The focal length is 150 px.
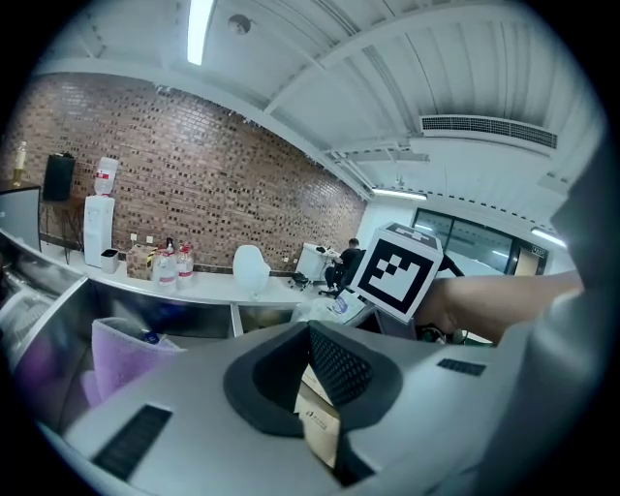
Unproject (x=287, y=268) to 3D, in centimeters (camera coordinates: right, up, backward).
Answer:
(-77.0, -67.0, -444.3)

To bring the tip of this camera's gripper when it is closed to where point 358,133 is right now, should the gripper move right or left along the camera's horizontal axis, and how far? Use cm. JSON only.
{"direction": "right", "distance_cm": 104.5}

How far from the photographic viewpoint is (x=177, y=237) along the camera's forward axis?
7.541ft

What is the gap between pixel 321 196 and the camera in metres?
4.28

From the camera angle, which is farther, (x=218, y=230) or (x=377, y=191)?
(x=377, y=191)

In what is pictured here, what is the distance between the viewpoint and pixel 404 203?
4694 mm

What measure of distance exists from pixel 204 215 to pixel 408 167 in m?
4.95

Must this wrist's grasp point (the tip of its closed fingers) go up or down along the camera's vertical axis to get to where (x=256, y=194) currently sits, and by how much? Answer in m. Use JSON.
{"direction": "up", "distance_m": 1.260}

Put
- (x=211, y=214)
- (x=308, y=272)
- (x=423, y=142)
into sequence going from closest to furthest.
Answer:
(x=423, y=142), (x=211, y=214), (x=308, y=272)

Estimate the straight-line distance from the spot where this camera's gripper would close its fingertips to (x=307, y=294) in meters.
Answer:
3.99

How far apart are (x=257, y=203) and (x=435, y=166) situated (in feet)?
14.15

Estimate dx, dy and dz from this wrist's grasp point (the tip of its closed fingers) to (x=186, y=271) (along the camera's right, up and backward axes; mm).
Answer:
(-2161, -367, -1917)

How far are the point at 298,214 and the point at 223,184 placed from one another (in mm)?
2071

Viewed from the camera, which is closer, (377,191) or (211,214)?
(211,214)

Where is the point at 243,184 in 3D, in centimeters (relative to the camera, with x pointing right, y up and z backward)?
(-147.3, 135.4, -282.8)

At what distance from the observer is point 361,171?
410.1 cm

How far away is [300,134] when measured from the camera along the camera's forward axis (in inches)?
123.84

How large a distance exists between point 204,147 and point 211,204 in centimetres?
114.5

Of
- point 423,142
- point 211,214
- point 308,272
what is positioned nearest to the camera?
point 423,142

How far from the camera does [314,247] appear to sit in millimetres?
4420

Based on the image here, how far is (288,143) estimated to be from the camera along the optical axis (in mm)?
3089

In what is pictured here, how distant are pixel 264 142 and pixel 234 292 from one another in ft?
10.81

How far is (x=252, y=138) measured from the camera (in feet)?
8.38

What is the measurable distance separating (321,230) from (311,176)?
1712 mm

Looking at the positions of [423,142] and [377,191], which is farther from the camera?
[377,191]

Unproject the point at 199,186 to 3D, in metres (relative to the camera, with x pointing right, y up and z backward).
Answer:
(-2.189, 1.182, -2.288)

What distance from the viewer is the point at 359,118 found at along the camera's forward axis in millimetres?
2248
